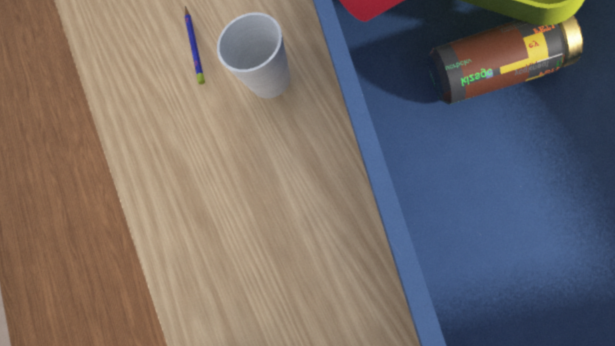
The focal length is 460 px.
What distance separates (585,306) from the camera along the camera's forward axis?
0.42m

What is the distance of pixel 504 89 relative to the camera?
1.635ft

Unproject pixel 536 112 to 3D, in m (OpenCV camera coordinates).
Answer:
(0.230, -0.062, 0.484)

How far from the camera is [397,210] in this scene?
26.4 cm

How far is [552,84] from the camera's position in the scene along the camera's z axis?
0.49 meters

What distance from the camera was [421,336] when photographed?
0.792ft

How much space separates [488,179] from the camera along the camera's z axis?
1.553 ft

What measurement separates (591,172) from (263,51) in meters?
0.36

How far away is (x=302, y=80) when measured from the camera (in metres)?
0.56

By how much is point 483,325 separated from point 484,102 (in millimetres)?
224

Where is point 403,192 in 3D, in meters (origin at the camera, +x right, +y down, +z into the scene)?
(0.099, 0.020, 0.486)

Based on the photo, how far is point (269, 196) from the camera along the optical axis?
51.8 cm

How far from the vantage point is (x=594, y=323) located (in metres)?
0.42

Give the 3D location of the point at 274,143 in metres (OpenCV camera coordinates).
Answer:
(-0.040, -0.035, 0.537)
